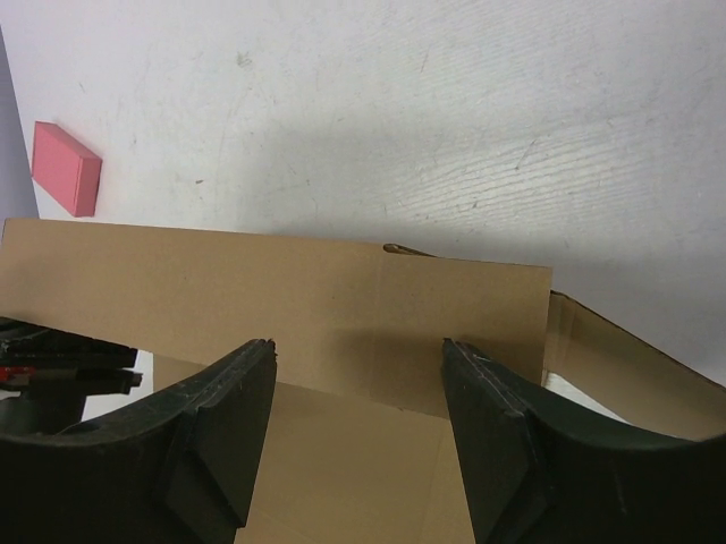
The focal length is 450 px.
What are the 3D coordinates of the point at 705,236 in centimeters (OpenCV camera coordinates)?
(18.6, -1.8, 23.8)

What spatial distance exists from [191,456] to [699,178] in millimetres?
276

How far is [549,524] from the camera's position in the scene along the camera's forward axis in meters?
0.065

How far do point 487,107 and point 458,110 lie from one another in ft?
0.065

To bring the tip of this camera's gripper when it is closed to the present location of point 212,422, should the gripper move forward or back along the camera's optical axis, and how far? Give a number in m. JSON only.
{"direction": "back", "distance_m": 0.066}

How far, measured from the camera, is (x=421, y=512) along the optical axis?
34.9 centimetres

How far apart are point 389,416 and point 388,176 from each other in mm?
189

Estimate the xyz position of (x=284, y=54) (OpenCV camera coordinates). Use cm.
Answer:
(-6.5, -18.4, 37.9)

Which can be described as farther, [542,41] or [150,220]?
[150,220]

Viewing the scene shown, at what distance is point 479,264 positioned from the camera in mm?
153

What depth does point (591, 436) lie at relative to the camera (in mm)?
64

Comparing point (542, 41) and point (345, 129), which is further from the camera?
point (345, 129)

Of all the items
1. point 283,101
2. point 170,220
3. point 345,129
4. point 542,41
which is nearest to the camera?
point 542,41

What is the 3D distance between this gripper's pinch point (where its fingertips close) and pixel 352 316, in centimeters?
2.1

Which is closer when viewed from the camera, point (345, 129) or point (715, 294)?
point (715, 294)

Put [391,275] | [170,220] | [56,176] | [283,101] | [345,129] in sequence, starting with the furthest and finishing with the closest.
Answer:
[56,176] > [170,220] > [283,101] > [345,129] > [391,275]

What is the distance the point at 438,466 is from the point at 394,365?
21.7cm

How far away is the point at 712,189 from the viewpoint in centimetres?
23.3

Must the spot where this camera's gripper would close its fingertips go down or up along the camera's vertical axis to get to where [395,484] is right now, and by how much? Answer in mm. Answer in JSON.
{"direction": "down", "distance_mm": 154}

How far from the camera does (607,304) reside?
26.8cm

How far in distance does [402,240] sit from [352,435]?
170mm

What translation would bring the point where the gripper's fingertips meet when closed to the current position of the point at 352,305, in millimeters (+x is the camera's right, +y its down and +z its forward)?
(0, -5, 21)

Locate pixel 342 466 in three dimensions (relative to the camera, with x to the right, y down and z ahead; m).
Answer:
(-0.016, 0.168, 0.382)

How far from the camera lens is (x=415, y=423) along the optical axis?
34.7cm

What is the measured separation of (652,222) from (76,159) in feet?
1.979

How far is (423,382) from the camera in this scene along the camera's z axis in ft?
0.515

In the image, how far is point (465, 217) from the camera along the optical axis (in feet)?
1.018
